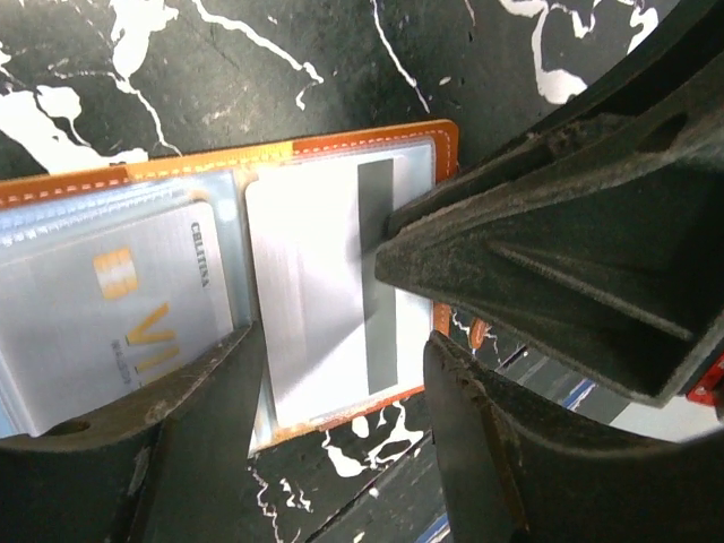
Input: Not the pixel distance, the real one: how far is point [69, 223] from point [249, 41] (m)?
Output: Close to 0.062 meters.
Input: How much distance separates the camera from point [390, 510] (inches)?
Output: Looks like 9.3 inches.
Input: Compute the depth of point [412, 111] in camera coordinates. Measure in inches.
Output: Looks like 6.0 inches.
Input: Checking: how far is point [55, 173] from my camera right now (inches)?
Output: Around 4.3 inches.
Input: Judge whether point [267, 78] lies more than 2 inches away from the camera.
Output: Yes.
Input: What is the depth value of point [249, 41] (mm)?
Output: The depth is 121 millimeters.
